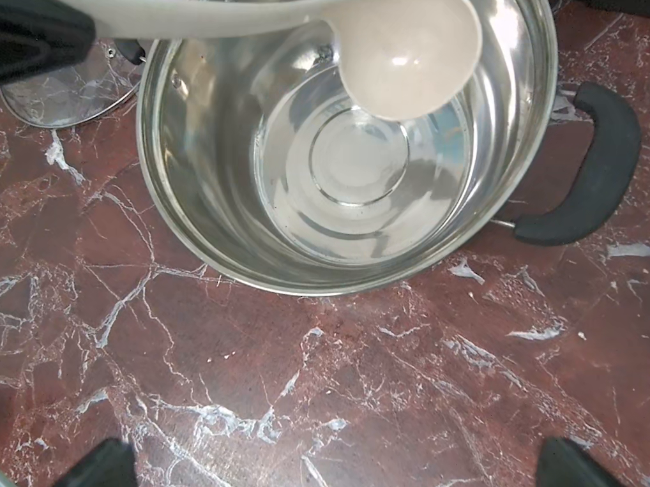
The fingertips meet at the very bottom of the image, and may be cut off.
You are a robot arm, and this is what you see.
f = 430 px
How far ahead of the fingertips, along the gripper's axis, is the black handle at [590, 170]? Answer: 131 millimetres
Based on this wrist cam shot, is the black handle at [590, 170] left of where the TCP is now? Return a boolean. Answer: False
